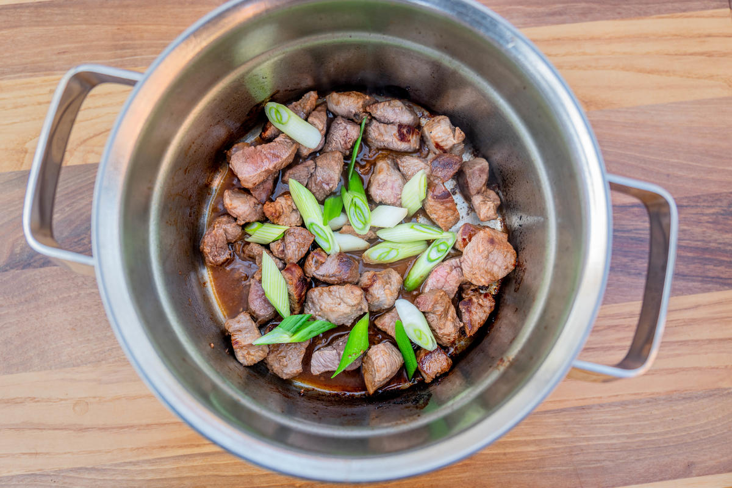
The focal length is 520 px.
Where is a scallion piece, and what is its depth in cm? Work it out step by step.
Location: (392, 252)
Endpoints: (362, 257), (426, 245)
Size in pixels = sqrt((426 - 362)^2 + (257 - 245)^2) = 65 px
Actual size ≈ 3.6 cm
Distance = focal length * actual size / size in pixels = 520 * 3.6 / 65 = 28.8 cm
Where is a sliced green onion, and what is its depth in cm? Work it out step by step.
Location: (312, 216)
Endpoints: (291, 179), (333, 253)
Size in pixels = sqrt((333 - 291)^2 + (253 - 179)^2) = 85 px
Actual size ≈ 4.6 cm
Distance = focal length * actual size / size in pixels = 520 * 4.6 / 85 = 28.1 cm
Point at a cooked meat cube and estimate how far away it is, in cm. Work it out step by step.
Location: (337, 304)
Endpoints: (305, 302), (367, 304)
Size in pixels = sqrt((367 - 305)^2 + (304 - 302)^2) = 62 px
Actual size ≈ 3.3 cm
Distance = focal length * actual size / size in pixels = 520 * 3.3 / 62 = 27.7 cm
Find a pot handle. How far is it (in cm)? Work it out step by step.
Location: (653, 283)
Endpoints: (626, 377), (662, 188)
Size in pixels = sqrt((662 - 626)^2 + (377 - 188)^2) = 192 px
Actual size ≈ 8.1 cm
Distance = focal length * actual size / size in pixels = 520 * 8.1 / 192 = 21.9 cm
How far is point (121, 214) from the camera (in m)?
0.216
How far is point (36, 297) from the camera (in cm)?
28.7
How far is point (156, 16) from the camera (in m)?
0.290
